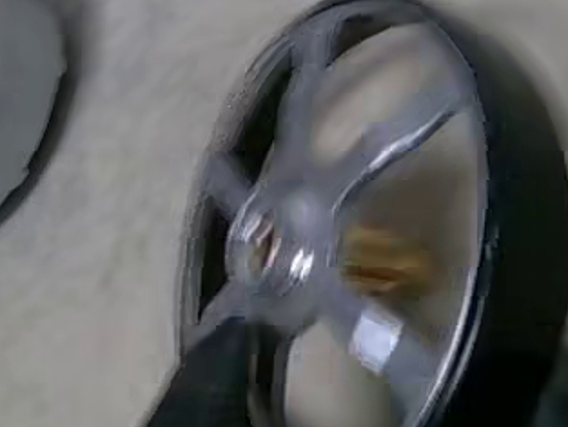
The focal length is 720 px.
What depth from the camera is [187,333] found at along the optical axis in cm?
11.5

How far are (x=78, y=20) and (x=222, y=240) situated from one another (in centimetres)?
14.5

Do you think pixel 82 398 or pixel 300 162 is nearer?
pixel 300 162

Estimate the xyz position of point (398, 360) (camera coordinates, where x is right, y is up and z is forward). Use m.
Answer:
(0.013, -0.017, 0.083)

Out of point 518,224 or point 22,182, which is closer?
point 518,224

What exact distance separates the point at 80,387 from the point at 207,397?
107 millimetres

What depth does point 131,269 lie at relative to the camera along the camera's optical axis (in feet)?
0.583

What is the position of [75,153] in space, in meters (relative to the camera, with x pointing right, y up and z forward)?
(-0.061, 0.018, 0.212)

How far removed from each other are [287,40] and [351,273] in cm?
4.1

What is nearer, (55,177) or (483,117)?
(483,117)

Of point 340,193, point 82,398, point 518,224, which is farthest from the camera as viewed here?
point 82,398

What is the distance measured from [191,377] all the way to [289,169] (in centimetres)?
3.7

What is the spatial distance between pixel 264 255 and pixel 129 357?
76mm

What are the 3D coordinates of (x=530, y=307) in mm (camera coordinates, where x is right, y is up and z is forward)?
(26, -10, 74)

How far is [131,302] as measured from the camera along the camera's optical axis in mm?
173

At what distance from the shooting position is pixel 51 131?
225 mm

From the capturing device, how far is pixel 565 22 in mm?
119

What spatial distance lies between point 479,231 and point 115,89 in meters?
0.157

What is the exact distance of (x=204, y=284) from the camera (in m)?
0.119

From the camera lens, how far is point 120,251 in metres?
0.183

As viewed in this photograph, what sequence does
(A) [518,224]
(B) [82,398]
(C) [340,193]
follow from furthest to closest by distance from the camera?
(B) [82,398]
(C) [340,193]
(A) [518,224]

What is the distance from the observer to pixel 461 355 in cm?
7.2

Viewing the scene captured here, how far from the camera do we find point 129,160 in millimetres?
194
